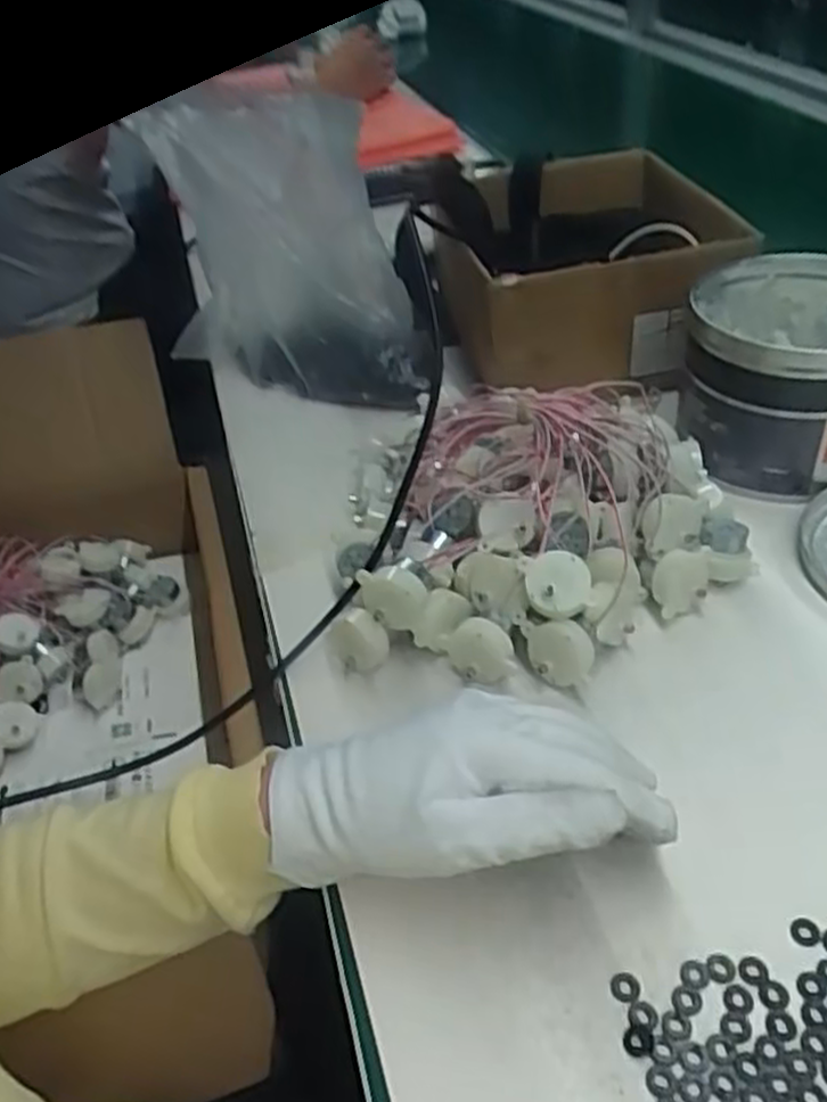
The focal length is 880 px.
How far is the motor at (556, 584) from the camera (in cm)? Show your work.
Opposite edges: (524, 584), (591, 584)
Real size ≈ 3.4 cm
Size in pixels = 591 - 524 = 67 px
Distance = focal length · real size / size in pixels = 880 · 3.4 / 67 = 44.7 cm
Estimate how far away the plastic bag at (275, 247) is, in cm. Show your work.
Opposite edges: (239, 90), (324, 402)
Real size ≈ 24.4 cm
Size in pixels = √((324 - 239)² + (402 - 90)²) = 323 px
Distance = focal length · real size / size in pixels = 880 · 24.4 / 323 = 66.5 cm
